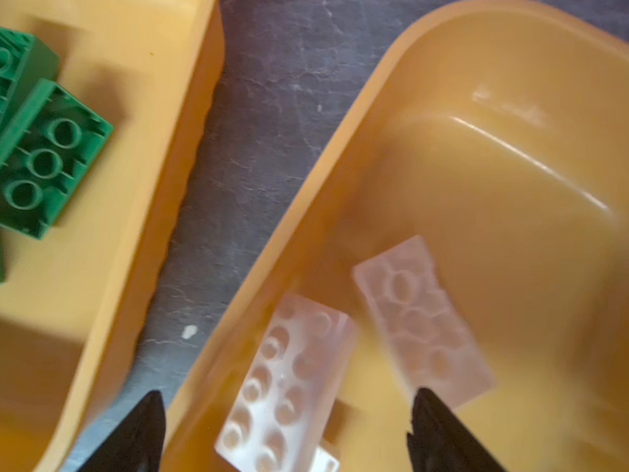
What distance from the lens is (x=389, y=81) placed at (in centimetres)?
13.1

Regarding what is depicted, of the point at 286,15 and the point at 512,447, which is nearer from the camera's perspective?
the point at 512,447

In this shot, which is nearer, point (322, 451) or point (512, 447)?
point (322, 451)

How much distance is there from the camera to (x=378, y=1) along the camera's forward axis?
0.203 meters

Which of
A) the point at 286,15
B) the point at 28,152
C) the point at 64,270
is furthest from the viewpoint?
the point at 286,15

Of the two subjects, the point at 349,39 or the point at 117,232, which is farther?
the point at 349,39

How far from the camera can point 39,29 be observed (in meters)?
0.182

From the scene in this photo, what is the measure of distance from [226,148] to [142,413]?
13.3 cm

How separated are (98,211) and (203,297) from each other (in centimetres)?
7.0

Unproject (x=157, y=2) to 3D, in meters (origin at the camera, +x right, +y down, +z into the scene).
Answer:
(-0.089, -0.124, 0.186)

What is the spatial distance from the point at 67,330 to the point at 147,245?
80mm

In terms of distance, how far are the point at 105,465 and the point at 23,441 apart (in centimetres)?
12.1

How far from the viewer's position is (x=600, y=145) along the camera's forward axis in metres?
0.165

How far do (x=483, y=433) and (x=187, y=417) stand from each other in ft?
0.443

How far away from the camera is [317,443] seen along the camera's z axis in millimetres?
150

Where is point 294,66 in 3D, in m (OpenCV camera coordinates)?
(-0.012, -0.089, 0.194)

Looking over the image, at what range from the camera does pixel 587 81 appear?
0.145 m

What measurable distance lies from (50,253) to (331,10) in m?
0.198

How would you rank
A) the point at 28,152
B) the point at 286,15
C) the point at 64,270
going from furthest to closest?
the point at 286,15 → the point at 64,270 → the point at 28,152

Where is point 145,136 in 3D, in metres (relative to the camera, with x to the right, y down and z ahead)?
(-0.092, -0.050, 0.180)

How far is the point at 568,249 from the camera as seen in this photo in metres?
0.187

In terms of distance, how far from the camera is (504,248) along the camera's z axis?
18.5 centimetres

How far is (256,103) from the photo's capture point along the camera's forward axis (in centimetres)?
19.0
